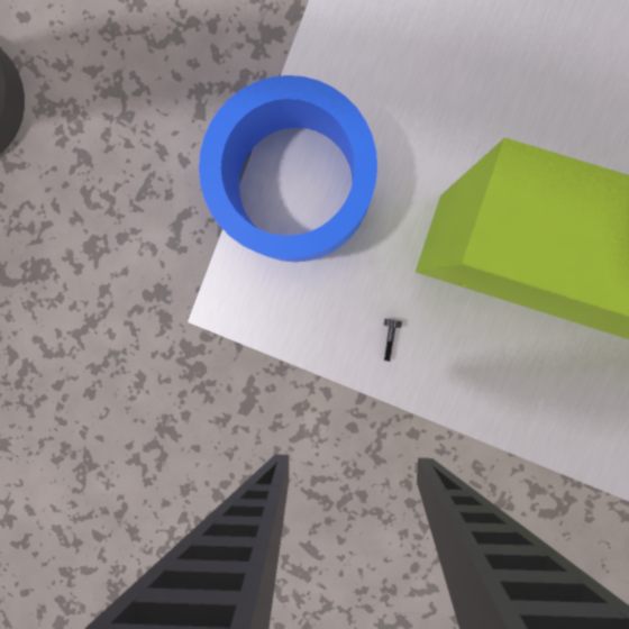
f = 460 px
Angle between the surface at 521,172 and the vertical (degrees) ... 90
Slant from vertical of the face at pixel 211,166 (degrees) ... 90
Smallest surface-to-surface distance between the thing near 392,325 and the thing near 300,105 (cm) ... 5.6
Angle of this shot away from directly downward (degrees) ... 5
